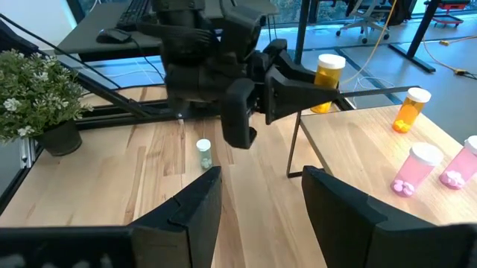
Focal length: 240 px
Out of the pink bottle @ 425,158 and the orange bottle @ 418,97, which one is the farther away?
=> The orange bottle is farther.
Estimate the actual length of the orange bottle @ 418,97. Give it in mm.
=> 65 millimeters end to end.
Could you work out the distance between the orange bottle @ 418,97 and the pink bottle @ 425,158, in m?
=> Somewhere around 0.122 meters.
